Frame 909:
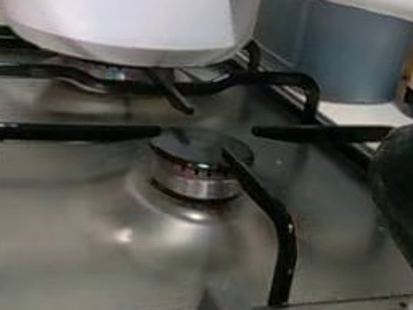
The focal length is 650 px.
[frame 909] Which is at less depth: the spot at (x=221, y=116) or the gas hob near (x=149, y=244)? the gas hob near (x=149, y=244)
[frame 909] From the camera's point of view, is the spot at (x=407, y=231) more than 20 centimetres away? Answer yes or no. no
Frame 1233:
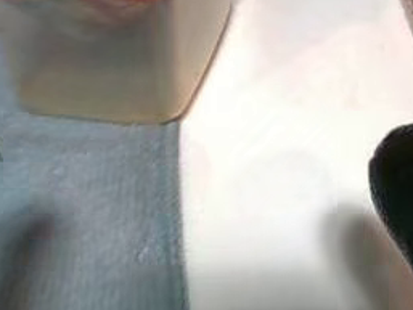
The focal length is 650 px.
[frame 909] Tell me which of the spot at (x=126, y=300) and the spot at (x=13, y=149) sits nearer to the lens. the spot at (x=126, y=300)
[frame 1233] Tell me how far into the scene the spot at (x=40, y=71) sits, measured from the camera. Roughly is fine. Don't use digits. eighteen centimetres
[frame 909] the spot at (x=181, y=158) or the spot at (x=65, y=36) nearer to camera the spot at (x=181, y=158)
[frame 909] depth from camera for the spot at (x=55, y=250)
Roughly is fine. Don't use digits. twenty-eight centimetres
